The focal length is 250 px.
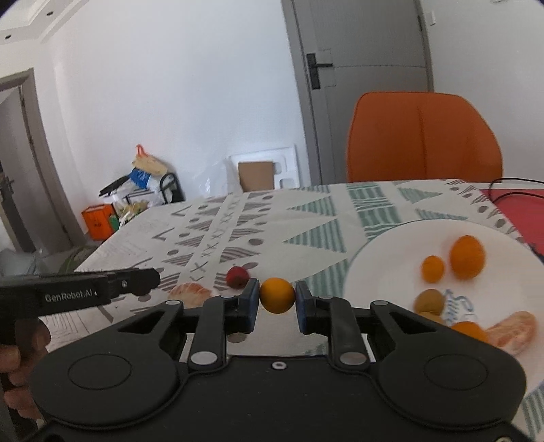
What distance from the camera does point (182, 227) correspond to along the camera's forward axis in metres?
0.40

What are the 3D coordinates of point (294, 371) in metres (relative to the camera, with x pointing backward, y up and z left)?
(-0.053, -0.035, -0.004)

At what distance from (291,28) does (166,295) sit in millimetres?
1565

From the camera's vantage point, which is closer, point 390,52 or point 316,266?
point 316,266

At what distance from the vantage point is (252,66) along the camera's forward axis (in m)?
1.35

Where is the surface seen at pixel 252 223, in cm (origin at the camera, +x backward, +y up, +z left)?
(-36.9, 0.2, 4.0)

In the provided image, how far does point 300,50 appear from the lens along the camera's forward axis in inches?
49.24

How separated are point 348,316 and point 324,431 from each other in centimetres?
5.0

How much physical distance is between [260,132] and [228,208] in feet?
4.14

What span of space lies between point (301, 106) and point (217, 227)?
129.8 cm

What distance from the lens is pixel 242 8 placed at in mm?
1141

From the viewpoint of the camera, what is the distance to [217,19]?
1.19 metres

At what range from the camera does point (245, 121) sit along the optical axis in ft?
5.05

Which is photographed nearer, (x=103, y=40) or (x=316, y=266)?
(x=316, y=266)

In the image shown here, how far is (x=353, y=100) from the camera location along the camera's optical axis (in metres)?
1.36

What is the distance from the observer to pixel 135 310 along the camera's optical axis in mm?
240

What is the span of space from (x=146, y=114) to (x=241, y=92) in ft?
2.49

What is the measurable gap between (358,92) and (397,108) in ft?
2.97

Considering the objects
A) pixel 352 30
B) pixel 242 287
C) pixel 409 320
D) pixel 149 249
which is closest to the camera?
pixel 409 320

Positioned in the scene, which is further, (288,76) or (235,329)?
(288,76)

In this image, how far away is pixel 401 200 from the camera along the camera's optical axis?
1.143 ft

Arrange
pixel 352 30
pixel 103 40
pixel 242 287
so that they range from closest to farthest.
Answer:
pixel 242 287, pixel 352 30, pixel 103 40

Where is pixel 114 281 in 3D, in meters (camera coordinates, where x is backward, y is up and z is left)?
(-0.137, -0.037, 0.107)
